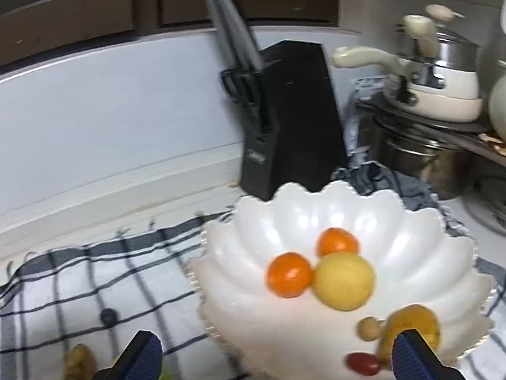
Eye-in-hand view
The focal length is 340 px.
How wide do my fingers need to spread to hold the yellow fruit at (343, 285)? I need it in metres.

Around 0.057 m.

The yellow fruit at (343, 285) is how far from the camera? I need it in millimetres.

Around 303 mm.

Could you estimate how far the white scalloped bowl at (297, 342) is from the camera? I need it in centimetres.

Around 30.1 cm.

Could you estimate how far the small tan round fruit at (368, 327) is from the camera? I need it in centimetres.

Around 29.2 cm.

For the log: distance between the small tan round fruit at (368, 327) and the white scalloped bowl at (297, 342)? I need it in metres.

Around 0.066 m.

